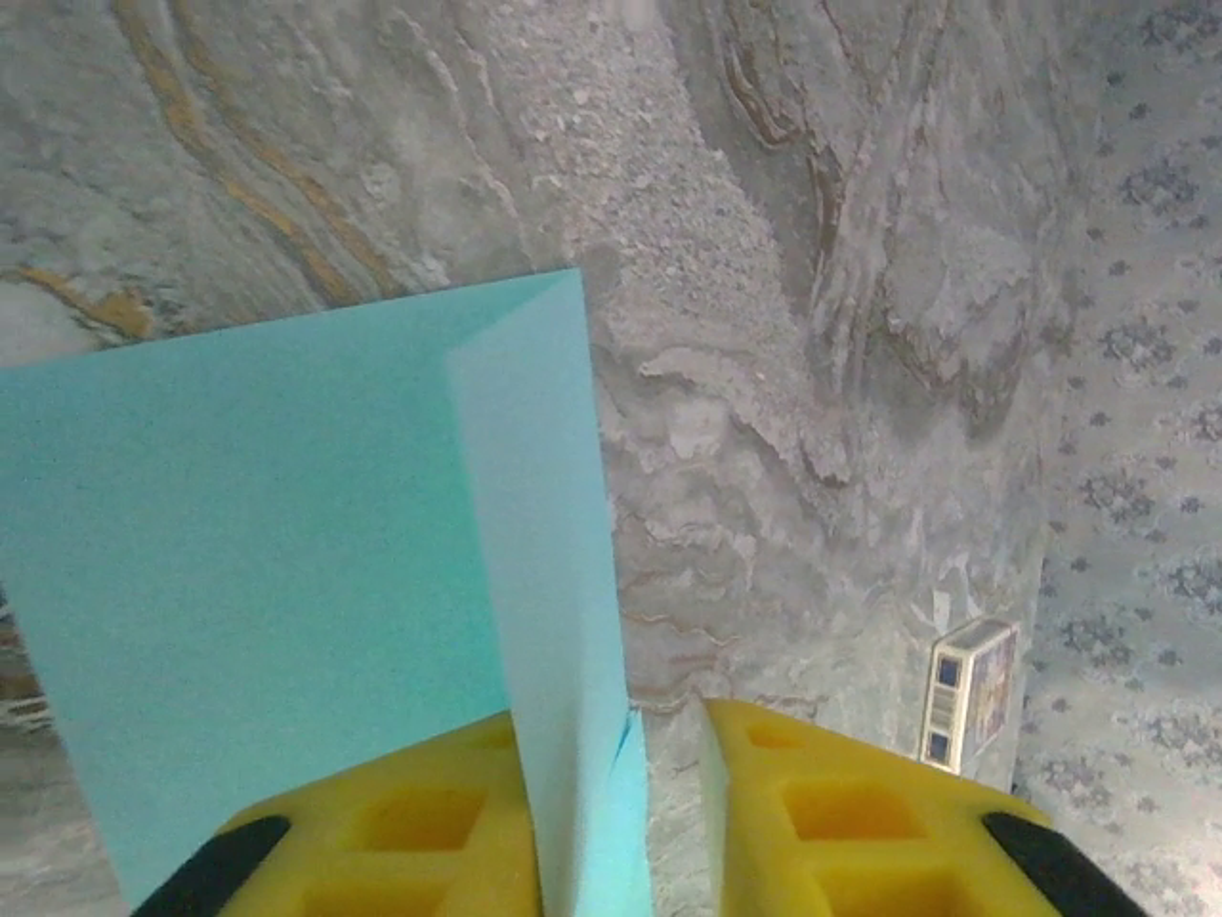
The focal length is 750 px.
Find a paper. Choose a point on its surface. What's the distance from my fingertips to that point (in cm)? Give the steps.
Where the fingertips would meet: pixel (631, 741), depth: about 9.3 cm
Paper: pixel (302, 543), depth: about 10.5 cm
Forward = object depth - fingertip depth = 10.5 - 9.3 = 1.2 cm
Right of the fingertips: about -4.6 cm
Down from the fingertips: about -2.3 cm
Total distance = sqrt(forward^2 + right^2 + down^2) = sqrt(1.2^2 + (-4.6)^2 + (-2.3)^2) = 5.3 cm
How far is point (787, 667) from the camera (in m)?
0.238
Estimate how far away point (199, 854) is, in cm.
5.9
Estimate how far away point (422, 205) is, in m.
0.119
